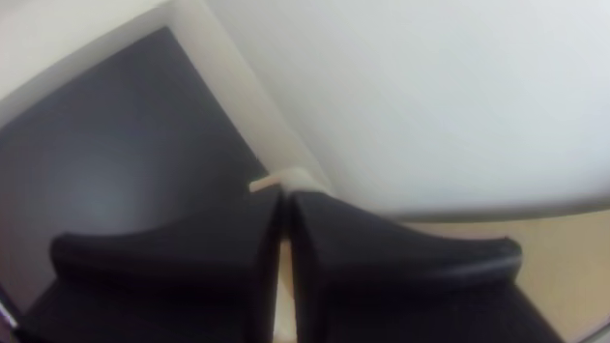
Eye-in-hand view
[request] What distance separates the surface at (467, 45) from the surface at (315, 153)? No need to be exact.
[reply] 0.9 metres
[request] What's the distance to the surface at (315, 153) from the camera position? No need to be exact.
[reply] 1.5 metres
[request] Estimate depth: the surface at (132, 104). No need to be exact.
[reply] 1.6 metres
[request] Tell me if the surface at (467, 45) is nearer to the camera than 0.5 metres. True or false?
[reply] false
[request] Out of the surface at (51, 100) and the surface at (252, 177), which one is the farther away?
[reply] the surface at (252, 177)
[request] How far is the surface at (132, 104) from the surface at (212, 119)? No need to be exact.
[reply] 0.5 metres
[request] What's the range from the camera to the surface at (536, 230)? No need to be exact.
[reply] 0.7 metres
